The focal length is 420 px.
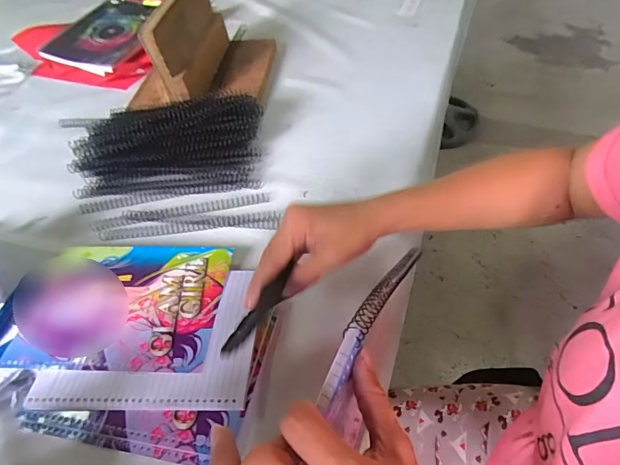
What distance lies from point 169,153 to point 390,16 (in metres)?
0.501

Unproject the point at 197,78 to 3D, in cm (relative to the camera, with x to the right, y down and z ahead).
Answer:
(-16.6, -22.7, 66.6)

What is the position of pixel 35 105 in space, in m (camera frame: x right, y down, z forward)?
(-0.448, -0.204, 0.745)

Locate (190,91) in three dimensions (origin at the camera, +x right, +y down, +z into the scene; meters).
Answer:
(-0.172, -0.202, 0.646)

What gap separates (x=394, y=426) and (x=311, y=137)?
450 mm

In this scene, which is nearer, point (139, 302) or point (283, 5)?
point (139, 302)

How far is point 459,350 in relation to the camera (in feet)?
3.766

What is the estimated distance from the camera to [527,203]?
0.362 meters

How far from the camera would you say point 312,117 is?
0.627m

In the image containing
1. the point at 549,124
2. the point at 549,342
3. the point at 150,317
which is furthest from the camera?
the point at 549,124

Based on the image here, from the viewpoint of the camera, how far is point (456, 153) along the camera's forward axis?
1679 millimetres

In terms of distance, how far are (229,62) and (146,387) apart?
1.812ft

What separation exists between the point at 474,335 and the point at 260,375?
959 mm

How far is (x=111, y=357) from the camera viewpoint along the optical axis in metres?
0.389

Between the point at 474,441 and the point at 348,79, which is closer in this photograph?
the point at 474,441

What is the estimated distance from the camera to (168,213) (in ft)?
1.728

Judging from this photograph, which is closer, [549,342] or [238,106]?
[238,106]

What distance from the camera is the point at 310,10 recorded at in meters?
0.845

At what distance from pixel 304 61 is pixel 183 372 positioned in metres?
0.552

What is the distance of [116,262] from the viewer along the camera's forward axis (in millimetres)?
464

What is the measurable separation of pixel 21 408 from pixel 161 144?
335 millimetres

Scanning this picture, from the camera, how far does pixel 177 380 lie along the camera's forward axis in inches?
14.41

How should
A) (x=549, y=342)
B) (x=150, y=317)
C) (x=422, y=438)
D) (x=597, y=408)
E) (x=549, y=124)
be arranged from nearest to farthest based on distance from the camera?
(x=597, y=408)
(x=150, y=317)
(x=422, y=438)
(x=549, y=342)
(x=549, y=124)
